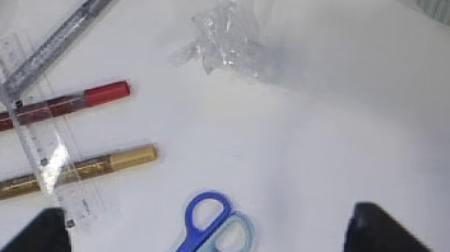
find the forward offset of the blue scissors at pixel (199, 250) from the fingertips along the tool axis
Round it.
Approximately 25 centimetres.
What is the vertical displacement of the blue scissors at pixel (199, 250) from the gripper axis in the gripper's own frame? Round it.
21 centimetres down.
